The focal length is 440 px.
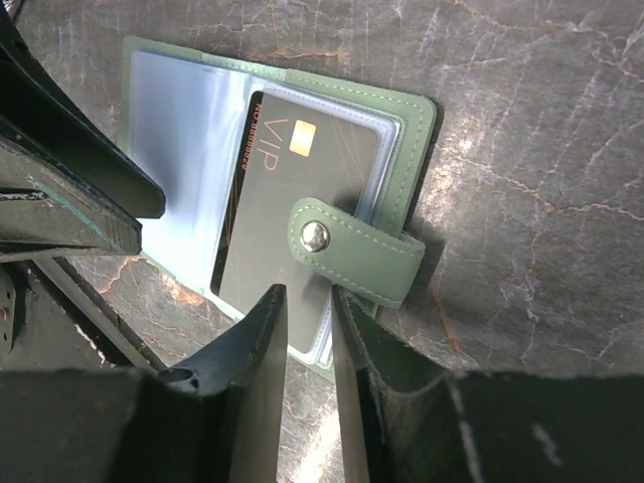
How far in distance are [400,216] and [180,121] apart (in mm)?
107

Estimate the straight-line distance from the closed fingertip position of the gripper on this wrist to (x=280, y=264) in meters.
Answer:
0.02

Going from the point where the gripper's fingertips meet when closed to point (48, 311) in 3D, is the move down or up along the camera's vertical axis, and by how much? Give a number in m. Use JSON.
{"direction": "down", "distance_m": 0.032}

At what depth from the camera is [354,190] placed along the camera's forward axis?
0.14 metres

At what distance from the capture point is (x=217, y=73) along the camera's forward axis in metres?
0.17

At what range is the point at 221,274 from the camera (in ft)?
0.59

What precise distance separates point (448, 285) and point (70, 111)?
0.16 m

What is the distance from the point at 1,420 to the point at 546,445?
0.128 feet

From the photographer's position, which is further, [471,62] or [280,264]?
[280,264]

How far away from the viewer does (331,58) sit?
0.490ft

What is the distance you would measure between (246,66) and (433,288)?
4.26 inches

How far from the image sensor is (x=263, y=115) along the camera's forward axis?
15.7 cm

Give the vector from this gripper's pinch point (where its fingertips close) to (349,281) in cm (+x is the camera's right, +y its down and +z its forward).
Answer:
(1.3, -0.5, -0.8)

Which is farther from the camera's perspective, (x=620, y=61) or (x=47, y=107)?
(x=47, y=107)

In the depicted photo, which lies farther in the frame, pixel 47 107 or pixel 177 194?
pixel 177 194

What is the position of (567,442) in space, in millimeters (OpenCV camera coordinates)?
(17, 14, 31)

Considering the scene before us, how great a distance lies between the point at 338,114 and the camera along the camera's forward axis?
142 mm

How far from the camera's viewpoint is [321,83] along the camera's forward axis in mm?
150

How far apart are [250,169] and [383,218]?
0.186 feet

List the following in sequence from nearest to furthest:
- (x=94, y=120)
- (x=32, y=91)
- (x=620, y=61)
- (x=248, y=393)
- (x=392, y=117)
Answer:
(x=248, y=393) → (x=620, y=61) → (x=392, y=117) → (x=32, y=91) → (x=94, y=120)

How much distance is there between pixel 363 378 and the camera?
71 millimetres

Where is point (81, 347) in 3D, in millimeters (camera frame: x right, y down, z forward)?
(-159, 70, 281)

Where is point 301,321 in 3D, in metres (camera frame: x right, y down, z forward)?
(-0.008, 0.030, 0.162)

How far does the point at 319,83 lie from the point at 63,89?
0.19 meters

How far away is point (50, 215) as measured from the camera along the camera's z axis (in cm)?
15.0

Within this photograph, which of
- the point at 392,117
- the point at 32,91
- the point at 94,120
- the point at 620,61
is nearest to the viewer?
the point at 620,61

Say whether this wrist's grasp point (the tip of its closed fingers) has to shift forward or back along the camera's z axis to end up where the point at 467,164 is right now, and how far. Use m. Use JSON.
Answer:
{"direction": "back", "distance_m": 0.021}
